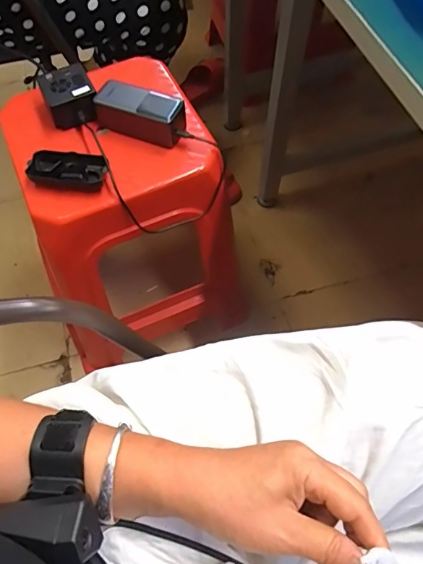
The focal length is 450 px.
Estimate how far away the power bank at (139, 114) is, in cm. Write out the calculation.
Opposite edges: (93, 100), (185, 127)
True size ≈ 14.4 cm
Apparent size = √((185 − 93)² + (127 − 100)²) = 96 px
Distance = focal length × true size / apparent size = 450 × 14.4 / 96 = 67.5 cm
